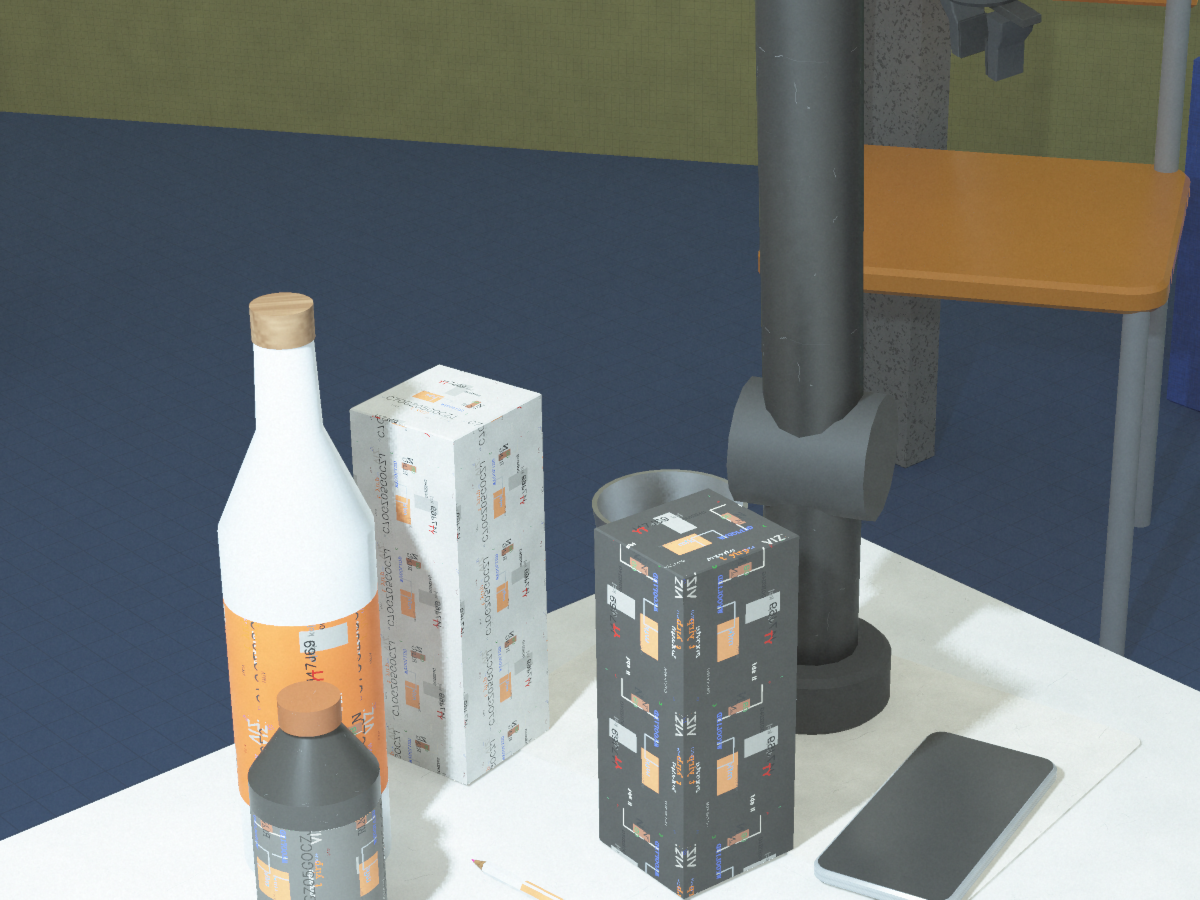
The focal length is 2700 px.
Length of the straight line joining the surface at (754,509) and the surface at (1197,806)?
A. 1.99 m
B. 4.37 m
A
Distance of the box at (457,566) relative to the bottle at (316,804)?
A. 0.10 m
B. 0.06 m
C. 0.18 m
C
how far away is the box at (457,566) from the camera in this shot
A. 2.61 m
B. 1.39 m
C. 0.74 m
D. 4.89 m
B
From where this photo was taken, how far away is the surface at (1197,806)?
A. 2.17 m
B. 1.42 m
B
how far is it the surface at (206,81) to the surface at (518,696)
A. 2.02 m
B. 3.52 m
B
